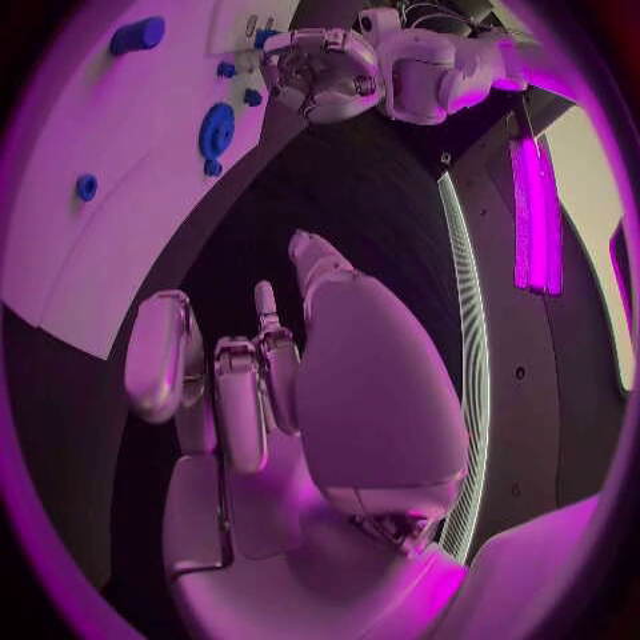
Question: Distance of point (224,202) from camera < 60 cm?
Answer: Yes

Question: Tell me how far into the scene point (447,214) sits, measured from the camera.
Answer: Point (447,214) lies at roughly 165.4 cm from the camera.

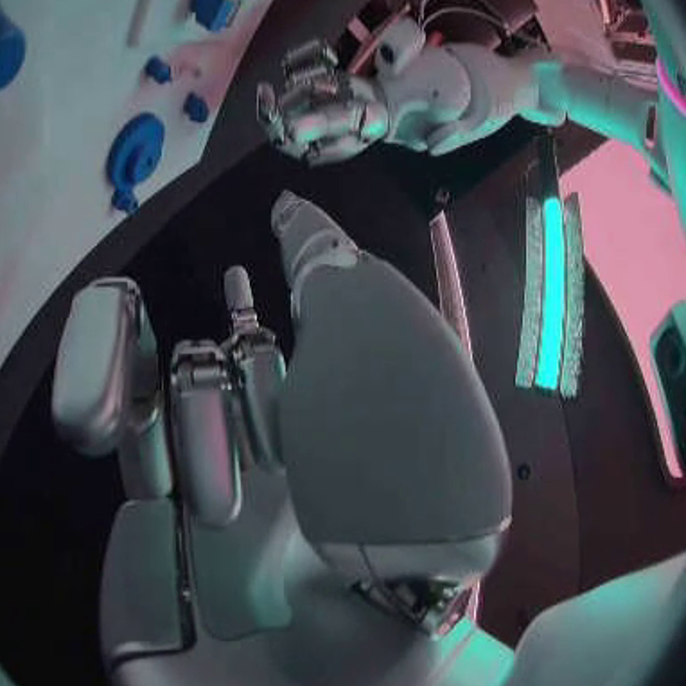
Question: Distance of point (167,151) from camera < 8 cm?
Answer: No

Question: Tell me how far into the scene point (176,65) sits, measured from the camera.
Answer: Point (176,65) lies at roughly 10.7 cm from the camera.

